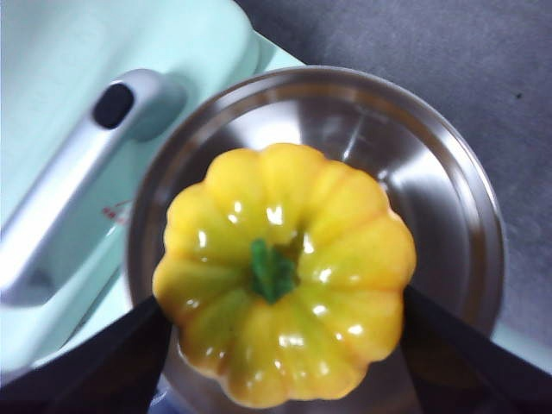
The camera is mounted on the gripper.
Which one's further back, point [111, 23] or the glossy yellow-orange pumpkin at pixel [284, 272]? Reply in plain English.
It would be point [111, 23].
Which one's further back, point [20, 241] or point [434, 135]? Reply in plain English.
It would be point [20, 241].
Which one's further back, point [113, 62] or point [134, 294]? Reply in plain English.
It would be point [113, 62].
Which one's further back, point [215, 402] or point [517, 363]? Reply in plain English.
It would be point [215, 402].
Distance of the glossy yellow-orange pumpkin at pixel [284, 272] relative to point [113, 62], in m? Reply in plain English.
It comes to 0.185 m.
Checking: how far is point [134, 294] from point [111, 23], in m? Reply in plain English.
About 0.159 m.
